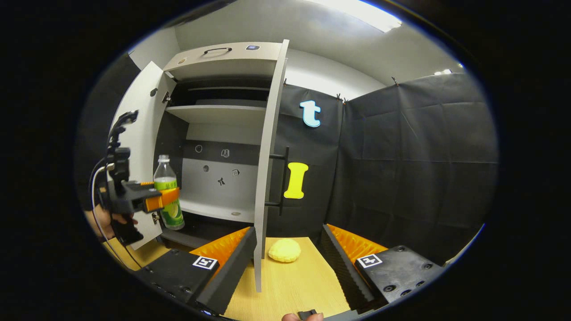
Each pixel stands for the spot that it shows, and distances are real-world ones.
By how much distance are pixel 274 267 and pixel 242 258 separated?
674 millimetres

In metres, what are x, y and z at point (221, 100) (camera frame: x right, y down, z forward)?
(-0.386, -0.429, 0.717)

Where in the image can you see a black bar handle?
(285, 179)

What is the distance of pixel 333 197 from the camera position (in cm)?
121.3

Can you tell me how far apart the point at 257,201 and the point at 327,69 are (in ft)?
6.616

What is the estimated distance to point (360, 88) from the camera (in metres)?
1.577

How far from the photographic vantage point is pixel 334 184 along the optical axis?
1.234 metres

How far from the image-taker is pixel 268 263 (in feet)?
1.882

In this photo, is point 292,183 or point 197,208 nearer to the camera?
point 197,208

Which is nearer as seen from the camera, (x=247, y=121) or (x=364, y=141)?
(x=247, y=121)

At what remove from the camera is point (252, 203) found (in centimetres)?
73.3

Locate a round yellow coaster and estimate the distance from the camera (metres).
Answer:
(284, 250), 0.615 metres

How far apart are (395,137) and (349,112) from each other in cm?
59.4

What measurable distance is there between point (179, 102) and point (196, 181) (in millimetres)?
508

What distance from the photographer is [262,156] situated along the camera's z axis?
231 millimetres

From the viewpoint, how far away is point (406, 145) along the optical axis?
0.649 metres

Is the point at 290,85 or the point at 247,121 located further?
the point at 290,85

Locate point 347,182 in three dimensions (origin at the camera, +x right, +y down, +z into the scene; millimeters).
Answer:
(503, 173, 1097)

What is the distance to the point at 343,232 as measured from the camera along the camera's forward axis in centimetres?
11.4

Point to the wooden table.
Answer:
(290, 285)
